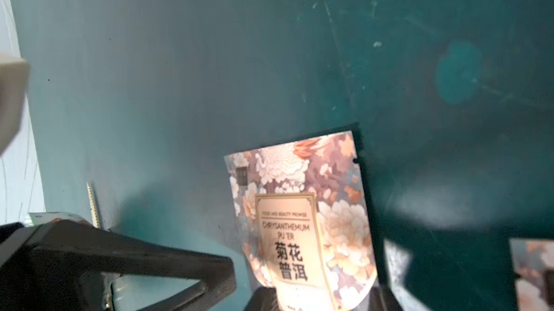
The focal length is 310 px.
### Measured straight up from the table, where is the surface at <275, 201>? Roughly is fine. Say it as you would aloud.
Zero inches

